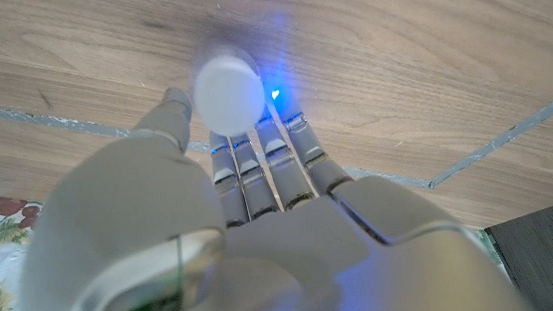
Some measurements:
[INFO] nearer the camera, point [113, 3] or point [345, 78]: point [113, 3]
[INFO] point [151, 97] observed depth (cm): 21.8
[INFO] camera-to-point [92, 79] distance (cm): 20.2
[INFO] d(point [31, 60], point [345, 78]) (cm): 28.2
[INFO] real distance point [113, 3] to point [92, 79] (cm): 8.3
